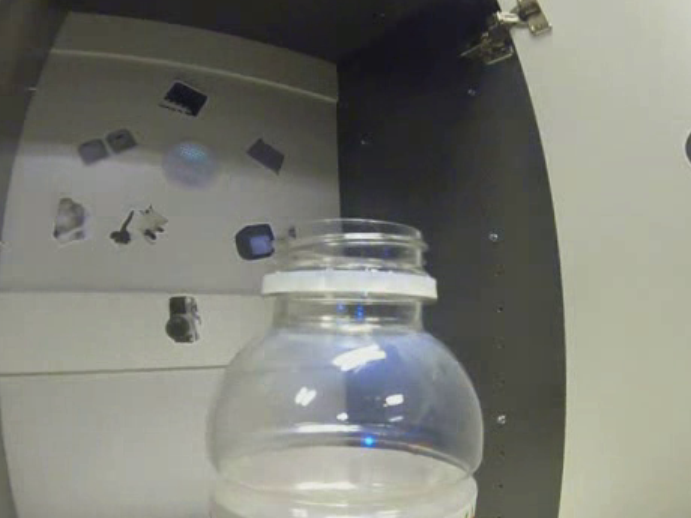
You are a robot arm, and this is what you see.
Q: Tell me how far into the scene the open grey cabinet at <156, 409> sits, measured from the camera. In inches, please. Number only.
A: 15.0
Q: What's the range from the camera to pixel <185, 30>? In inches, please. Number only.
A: 20.3
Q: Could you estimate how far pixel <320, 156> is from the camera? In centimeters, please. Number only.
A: 57.2
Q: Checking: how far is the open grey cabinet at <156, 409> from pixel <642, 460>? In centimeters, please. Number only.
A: 38.6
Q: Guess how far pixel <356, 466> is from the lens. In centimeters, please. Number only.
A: 8.3
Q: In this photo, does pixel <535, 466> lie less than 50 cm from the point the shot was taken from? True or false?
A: True
